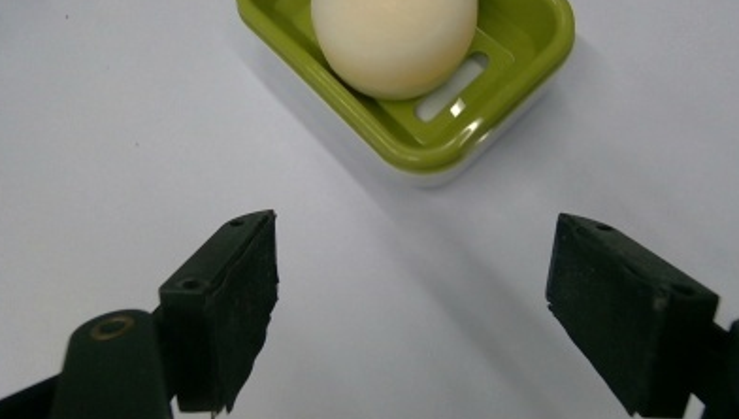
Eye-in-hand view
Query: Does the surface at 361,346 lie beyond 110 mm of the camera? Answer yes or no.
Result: Yes.
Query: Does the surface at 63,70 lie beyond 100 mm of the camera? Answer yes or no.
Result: Yes.
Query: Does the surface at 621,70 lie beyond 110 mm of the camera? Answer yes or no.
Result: Yes.
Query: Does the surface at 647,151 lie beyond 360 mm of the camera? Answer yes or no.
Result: No.
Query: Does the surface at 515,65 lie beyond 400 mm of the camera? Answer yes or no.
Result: No.
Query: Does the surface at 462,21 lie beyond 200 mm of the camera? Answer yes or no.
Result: No.
